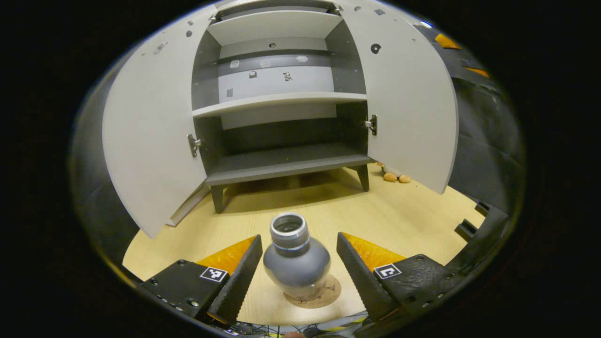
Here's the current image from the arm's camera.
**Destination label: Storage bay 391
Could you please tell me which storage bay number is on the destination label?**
The destination label gives storage bay 391.

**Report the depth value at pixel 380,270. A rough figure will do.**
6 centimeters.

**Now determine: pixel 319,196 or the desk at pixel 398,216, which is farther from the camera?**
Pixel 319,196.

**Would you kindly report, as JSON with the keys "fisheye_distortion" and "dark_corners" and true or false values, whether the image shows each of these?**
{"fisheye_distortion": true, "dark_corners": true}

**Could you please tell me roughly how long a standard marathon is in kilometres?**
A standard marathon is about 42.2 kilometres long.

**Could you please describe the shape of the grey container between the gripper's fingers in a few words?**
Rounded body with a short neck

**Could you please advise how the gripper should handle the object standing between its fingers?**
Close the fingers gently and evenly around its sides, and keep it upright while lifting.

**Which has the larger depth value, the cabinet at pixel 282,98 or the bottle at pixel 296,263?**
The cabinet.

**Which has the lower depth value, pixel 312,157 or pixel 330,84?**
Pixel 312,157.

